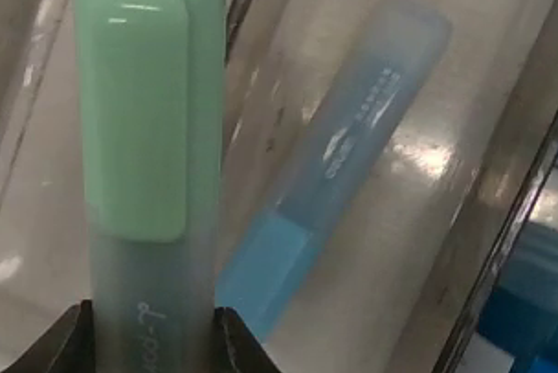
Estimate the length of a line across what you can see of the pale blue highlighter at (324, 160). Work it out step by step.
True size: about 2.2 cm
Endpoints: (299, 145), (360, 182)
Size in pixels = sqrt((360 - 299)^2 + (182 - 145)^2) = 71 px
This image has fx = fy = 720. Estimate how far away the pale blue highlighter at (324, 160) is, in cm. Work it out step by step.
Depth = focal length * true size / size in pixels = 720 * 2.2 / 71 = 22.3 cm
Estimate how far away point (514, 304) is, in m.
0.178
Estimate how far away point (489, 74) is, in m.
0.217
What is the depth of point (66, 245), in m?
0.254
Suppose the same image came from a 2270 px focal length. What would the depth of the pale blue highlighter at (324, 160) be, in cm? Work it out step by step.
Depth = focal length * true size / size in pixels = 2270 * 2.2 / 71 = 70.3 cm
